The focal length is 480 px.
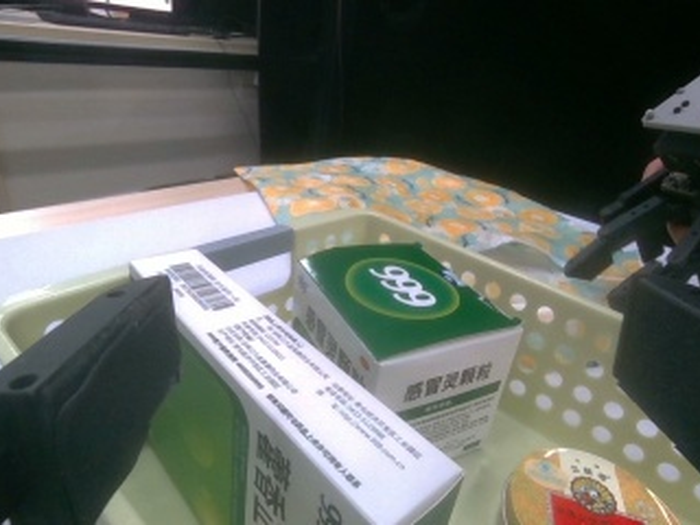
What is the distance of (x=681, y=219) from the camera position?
1.041ft

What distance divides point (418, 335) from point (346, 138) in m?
1.426

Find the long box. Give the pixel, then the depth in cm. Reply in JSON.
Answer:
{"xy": [292, 403], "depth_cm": 12.6}

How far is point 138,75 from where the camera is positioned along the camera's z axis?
1472 millimetres

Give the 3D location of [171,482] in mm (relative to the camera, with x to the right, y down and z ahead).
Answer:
(-77, 95, 203)

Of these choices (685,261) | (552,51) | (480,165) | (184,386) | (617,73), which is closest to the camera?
(184,386)

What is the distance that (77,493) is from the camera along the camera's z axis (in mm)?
61

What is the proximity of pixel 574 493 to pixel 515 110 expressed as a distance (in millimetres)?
978

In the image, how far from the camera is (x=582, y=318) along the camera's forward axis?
0.753ft

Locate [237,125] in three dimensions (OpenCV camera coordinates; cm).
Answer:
(-43.0, -52.1, 179.9)

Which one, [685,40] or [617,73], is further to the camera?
[617,73]

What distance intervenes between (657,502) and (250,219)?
374 millimetres

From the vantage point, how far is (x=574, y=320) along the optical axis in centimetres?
23.2

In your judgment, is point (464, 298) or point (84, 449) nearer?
point (84, 449)

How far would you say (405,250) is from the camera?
0.842ft

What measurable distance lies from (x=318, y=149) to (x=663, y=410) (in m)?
1.577

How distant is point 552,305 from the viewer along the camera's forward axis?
0.237 metres

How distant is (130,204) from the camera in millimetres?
502
